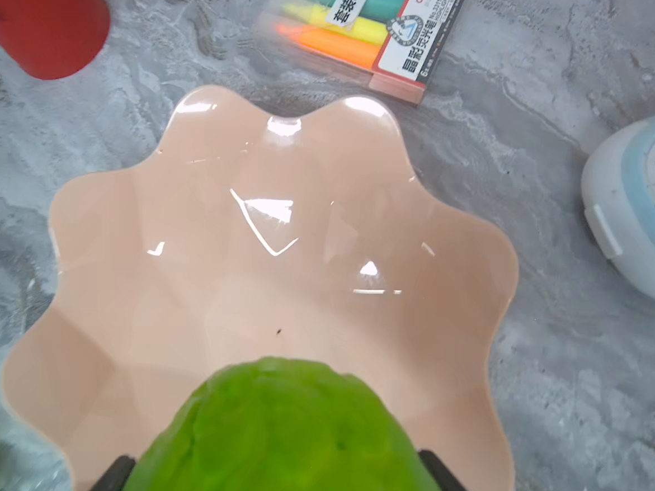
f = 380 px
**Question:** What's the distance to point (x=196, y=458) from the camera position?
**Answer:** 62 millimetres.

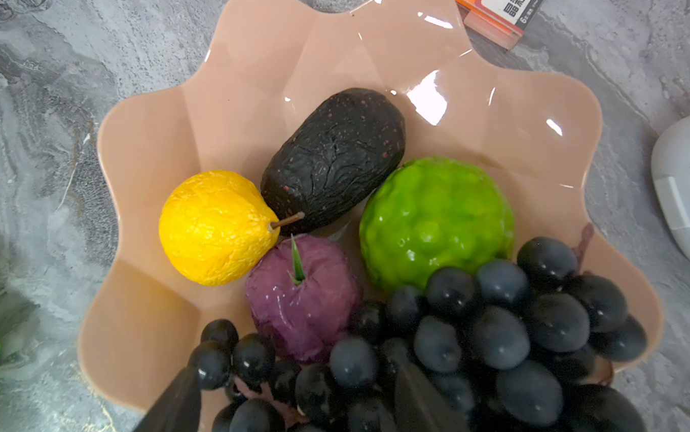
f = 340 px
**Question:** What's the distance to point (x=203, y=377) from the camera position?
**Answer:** 135 millimetres.

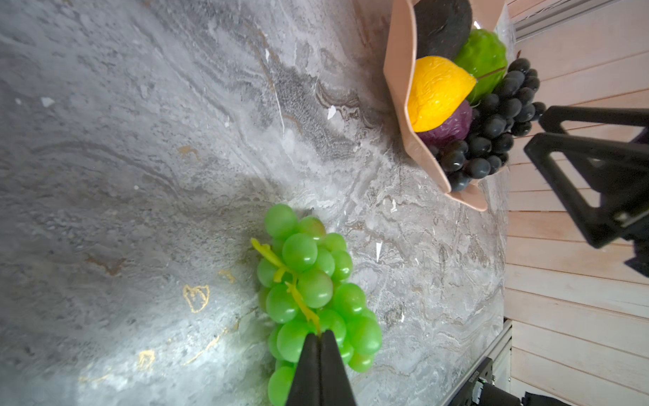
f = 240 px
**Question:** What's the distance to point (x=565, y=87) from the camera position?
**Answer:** 604 millimetres.

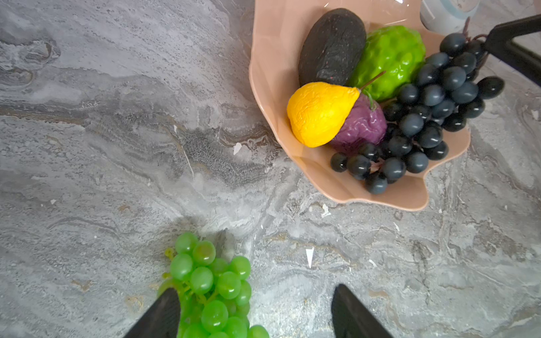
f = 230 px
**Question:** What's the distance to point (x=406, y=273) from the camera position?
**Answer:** 289 millimetres.

